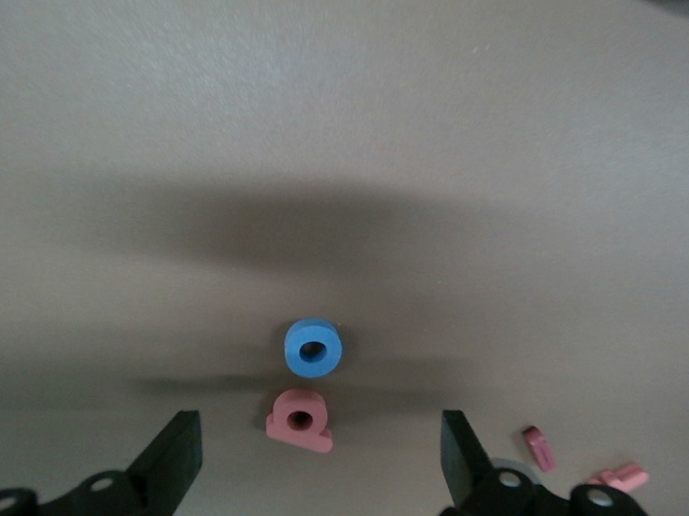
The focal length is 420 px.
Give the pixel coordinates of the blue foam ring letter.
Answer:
(314,346)

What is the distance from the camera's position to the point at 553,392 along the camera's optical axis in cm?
21.9

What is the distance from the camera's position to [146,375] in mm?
176

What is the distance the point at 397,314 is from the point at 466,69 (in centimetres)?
10.6

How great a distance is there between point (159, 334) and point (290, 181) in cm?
8.3

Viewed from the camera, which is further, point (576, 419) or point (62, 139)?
point (576, 419)

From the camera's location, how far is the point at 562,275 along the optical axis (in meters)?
0.199

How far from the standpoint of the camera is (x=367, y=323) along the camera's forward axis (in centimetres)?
18.8

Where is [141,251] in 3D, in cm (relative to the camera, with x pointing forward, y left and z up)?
(16.1, 8.0, 0.5)

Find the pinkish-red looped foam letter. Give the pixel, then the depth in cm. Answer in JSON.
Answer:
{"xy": [301, 420], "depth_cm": 19.6}

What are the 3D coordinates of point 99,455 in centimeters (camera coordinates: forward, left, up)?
(18.2, 11.0, -8.5)

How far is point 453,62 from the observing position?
0.532 feet

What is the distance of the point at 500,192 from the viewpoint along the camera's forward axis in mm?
181

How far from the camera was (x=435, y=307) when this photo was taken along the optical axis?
0.628ft

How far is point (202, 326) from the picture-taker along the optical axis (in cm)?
17.4

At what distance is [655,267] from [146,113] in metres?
0.240

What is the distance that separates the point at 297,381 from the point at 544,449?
139 mm

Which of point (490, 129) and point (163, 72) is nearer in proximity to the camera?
point (163, 72)
